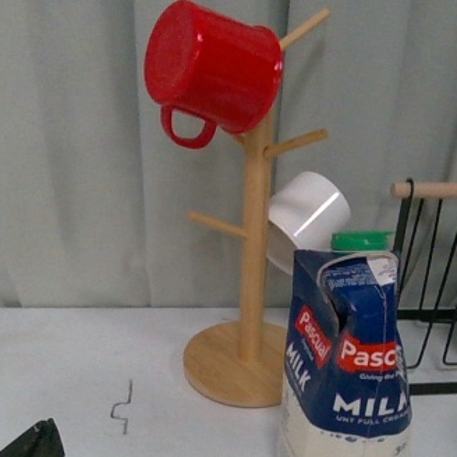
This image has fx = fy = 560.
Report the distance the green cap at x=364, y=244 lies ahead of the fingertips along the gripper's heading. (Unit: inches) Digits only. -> 7.7
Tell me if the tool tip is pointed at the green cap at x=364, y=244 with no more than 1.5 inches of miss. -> no
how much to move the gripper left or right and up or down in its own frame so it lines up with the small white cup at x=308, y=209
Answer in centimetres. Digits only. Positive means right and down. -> 6.0, 9.1
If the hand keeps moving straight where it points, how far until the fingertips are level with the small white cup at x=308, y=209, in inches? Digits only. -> 14.4
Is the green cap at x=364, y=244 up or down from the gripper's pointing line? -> down
